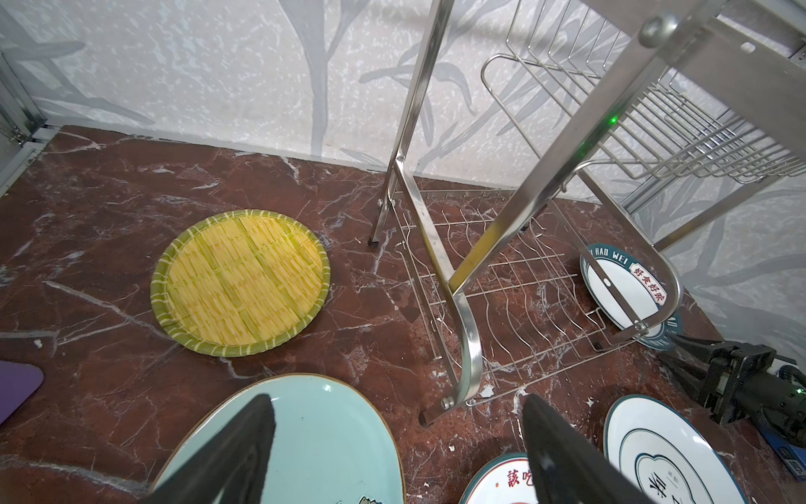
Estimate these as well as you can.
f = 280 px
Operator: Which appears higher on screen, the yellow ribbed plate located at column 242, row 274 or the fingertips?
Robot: the yellow ribbed plate located at column 242, row 274
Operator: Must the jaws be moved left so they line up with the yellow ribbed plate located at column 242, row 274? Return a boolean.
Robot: true
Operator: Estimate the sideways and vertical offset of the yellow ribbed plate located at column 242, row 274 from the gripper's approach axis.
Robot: left: 18.6 centimeters, down: 8.5 centimeters
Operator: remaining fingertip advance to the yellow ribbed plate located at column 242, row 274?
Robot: approx. 22.9 centimeters
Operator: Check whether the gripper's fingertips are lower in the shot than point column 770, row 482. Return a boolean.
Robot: false
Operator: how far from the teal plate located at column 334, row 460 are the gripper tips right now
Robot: approx. 22.2 centimeters
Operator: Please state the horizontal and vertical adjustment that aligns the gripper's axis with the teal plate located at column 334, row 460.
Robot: left: 6.0 centimeters, down: 19.2 centimeters
